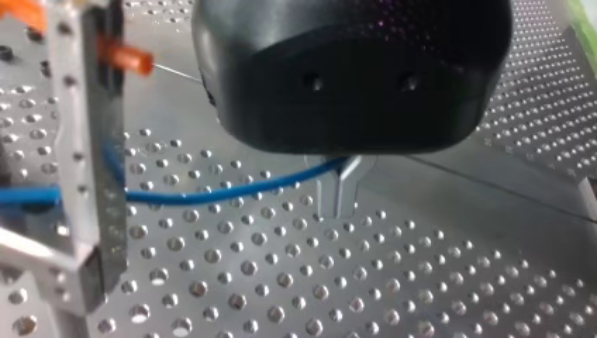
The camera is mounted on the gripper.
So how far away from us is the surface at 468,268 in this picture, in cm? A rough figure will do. 27
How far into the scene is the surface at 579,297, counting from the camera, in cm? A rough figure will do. 28
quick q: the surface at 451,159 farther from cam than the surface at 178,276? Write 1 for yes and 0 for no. 1
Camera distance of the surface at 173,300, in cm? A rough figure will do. 20
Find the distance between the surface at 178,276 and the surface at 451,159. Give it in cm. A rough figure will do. 23
